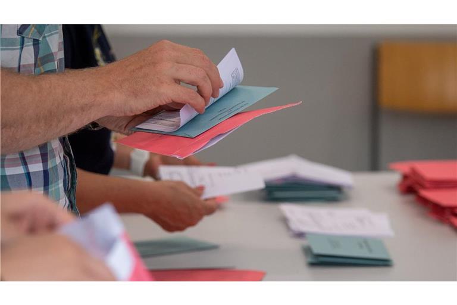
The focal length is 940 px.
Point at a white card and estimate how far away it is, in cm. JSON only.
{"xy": [213, 179], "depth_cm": 152.1}
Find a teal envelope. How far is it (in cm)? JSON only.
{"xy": [220, 109], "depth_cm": 113.6}
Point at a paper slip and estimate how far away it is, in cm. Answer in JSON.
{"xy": [193, 143], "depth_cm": 106.3}
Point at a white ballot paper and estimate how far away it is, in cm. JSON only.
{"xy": [335, 221], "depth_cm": 154.5}
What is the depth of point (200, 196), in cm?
145.1
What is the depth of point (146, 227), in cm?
157.0
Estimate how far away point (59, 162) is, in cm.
112.1
